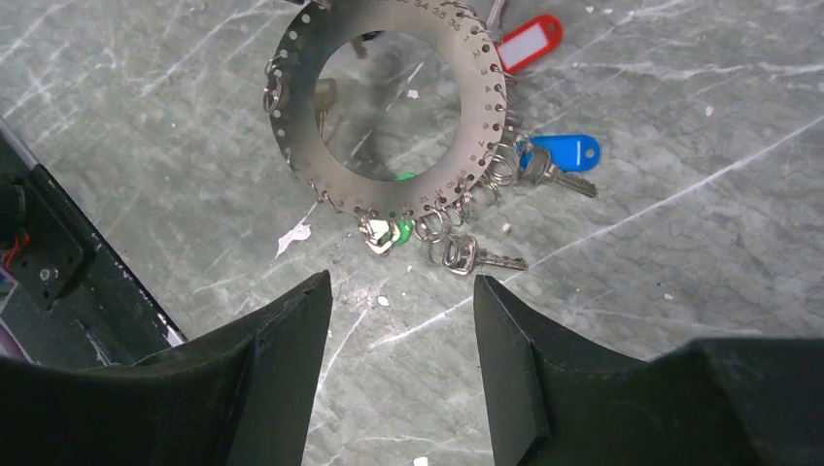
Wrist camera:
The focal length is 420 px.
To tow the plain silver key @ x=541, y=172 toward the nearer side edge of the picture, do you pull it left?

No

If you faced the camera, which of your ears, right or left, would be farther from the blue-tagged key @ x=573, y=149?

Right

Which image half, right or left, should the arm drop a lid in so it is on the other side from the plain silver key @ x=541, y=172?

Left

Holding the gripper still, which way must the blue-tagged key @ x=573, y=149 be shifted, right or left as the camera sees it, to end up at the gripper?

Left

